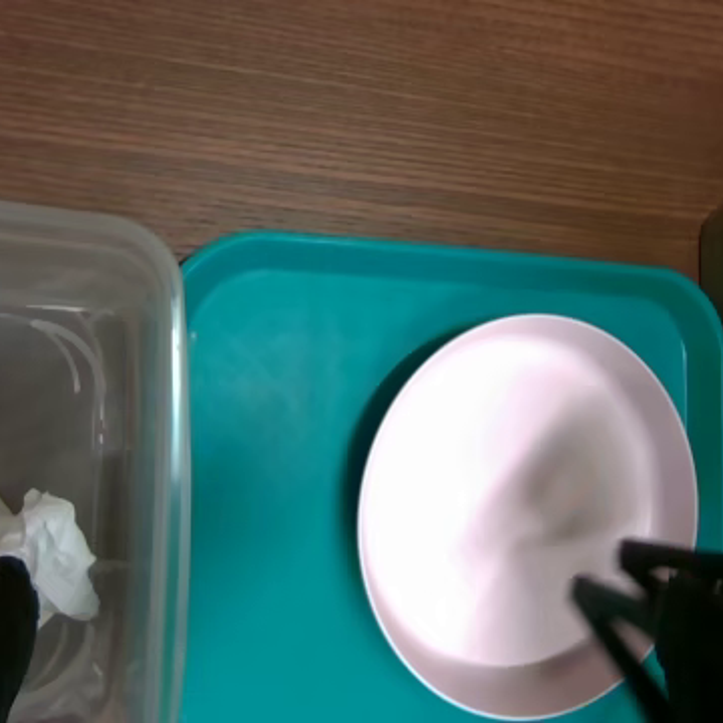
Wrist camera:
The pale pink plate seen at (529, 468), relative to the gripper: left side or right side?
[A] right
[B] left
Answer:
A
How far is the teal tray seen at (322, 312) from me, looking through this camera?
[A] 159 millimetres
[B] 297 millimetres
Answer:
B
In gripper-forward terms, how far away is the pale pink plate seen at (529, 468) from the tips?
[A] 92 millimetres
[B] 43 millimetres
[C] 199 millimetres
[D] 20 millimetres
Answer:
C
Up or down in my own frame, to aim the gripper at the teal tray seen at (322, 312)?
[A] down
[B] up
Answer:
A
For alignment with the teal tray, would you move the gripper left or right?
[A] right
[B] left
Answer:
B
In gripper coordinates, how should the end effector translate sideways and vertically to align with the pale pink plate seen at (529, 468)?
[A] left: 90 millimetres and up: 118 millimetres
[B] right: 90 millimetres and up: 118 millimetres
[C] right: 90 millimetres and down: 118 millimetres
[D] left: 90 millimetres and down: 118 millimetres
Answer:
C
